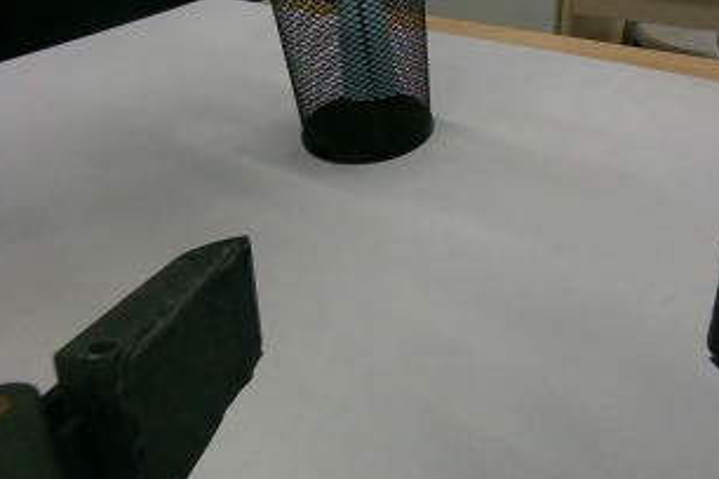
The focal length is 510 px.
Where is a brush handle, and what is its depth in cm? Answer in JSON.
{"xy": [360, 15], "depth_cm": 24.4}
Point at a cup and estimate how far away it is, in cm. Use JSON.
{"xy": [353, 73], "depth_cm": 26.3}
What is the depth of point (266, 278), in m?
0.224
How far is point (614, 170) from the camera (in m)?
0.273
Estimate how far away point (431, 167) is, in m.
0.286
